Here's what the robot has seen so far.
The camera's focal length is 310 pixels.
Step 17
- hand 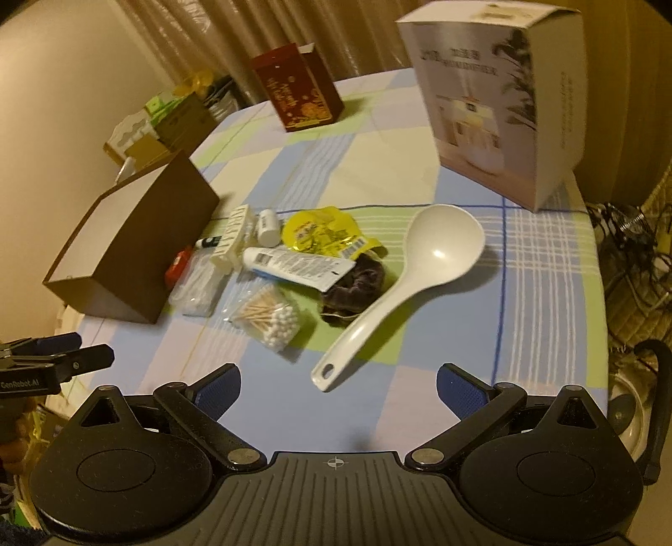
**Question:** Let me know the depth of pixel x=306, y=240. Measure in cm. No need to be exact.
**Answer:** 32 cm

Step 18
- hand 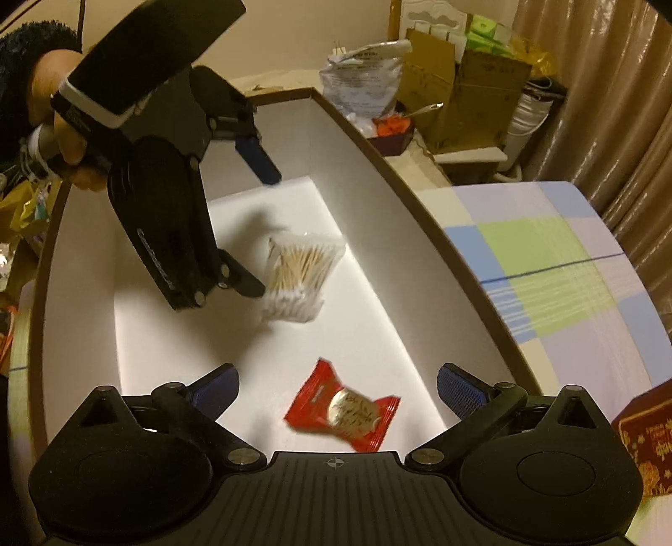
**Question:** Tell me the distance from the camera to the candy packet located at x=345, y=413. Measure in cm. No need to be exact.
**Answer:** 19 cm

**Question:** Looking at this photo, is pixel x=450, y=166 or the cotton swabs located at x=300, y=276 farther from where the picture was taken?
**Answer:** Pixel x=450, y=166

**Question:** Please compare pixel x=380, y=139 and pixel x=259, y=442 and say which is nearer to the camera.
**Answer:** Pixel x=259, y=442

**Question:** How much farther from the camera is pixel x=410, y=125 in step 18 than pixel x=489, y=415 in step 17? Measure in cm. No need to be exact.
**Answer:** 76 cm

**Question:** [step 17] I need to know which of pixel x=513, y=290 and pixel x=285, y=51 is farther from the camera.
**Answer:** Pixel x=285, y=51

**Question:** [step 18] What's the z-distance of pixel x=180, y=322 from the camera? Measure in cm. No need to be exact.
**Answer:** 24 cm

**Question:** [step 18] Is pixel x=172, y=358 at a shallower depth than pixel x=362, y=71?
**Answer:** Yep

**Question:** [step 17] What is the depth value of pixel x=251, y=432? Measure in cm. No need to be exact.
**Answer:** 24 cm

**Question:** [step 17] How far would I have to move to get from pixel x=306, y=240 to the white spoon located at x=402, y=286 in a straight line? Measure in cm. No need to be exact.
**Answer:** 12 cm

